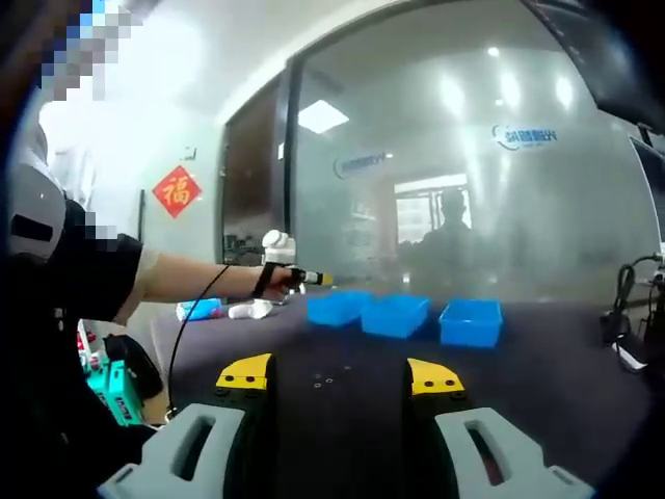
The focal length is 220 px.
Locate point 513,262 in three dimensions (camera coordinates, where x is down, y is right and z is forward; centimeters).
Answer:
(2.0, 50.8, 51.6)

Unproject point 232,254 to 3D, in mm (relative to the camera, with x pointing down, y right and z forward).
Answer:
(-14, -916, 1639)

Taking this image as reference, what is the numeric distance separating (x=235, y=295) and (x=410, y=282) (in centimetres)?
56.0

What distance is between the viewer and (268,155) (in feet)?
4.220

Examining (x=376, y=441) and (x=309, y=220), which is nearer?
(x=376, y=441)

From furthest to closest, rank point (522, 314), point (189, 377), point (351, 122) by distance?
point (351, 122), point (522, 314), point (189, 377)

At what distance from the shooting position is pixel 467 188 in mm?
592

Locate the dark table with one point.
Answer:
(540, 385)

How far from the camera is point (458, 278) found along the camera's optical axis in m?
0.630

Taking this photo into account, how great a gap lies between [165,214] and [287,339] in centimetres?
161.8

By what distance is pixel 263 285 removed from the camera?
42.1 centimetres

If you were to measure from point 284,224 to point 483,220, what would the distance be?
859 millimetres

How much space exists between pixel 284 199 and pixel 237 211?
0.742m

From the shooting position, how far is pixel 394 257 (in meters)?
0.766

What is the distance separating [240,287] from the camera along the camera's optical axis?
1.299ft

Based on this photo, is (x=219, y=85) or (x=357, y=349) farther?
(x=219, y=85)

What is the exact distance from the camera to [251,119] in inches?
55.45

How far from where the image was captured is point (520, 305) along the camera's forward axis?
493 millimetres
